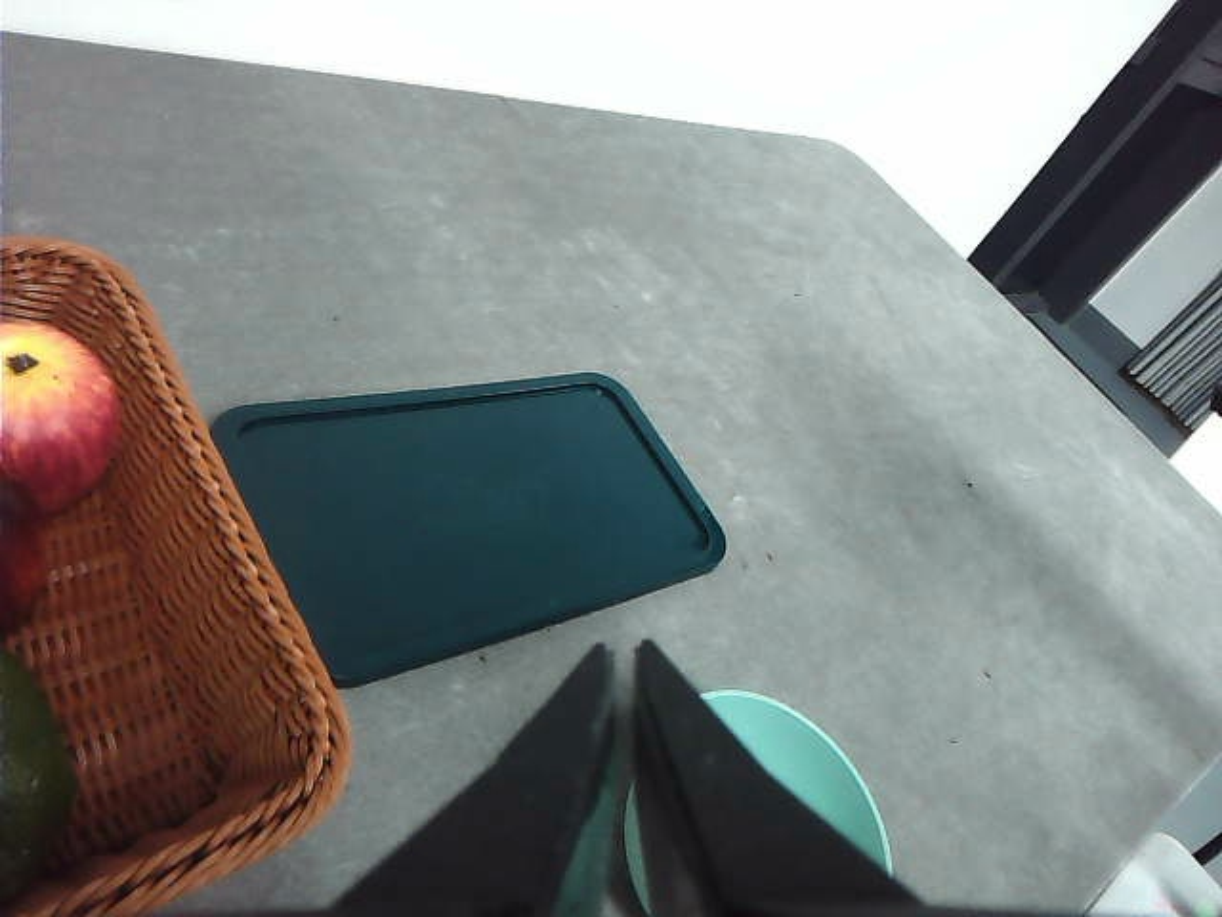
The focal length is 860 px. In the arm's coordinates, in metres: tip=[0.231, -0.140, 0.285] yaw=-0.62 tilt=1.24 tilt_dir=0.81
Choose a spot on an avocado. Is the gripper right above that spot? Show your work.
Avocado: at (35, 765)
Spot straight below the gripper: below the image
Gap right in the image: about -0.117 m
Gap up in the image: about 0.068 m
Image right, in the arm's axes = (cos(yaw), sin(yaw)) = (cos(-0.62), sin(-0.62)) = (0.814, -0.581)
Image up, in the arm's axes = (-sin(yaw), cos(yaw)) = (0.581, 0.814)
Move = gap right * image right + gap up * image up = -0.117 * (0.814, -0.581) + 0.068 * (0.581, 0.814) = (-0.056, 0.123) m
New position = tip + move = (0.231, -0.140) + (-0.056, 0.123) = (0.175, -0.017) m
Length of the move = sqrt((-0.056)^2 + 0.123^2) = 0.135 m
Lined up (within 0.02 m)? 0.135 >= 0.02, so no
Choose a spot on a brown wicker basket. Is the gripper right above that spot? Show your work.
Brown wicker basket: at (167, 648)
Spot straight below the gripper: below the image
Gap right in the image: about -0.103 m
Gap up in the image: about 0.140 m
Image right, in the arm's axes = (cos(yaw), sin(yaw)) = (cos(-0.62), sin(-0.62)) = (0.814, -0.581)
Image up, in the arm's axes = (-sin(yaw), cos(yaw)) = (0.581, 0.814)
Move = gap right * image right + gap up * image up = -0.103 * (0.814, -0.581) + 0.140 * (0.581, 0.814) = (-0.003, 0.174) m
New position = tip + move = (0.231, -0.140) + (-0.003, 0.174) = (0.228, 0.034) m
Length of the move = sqrt((-0.003)^2 + 0.174^2) = 0.174 m
Lined up (within 0.02 m)? 0.174 >= 0.02, so no
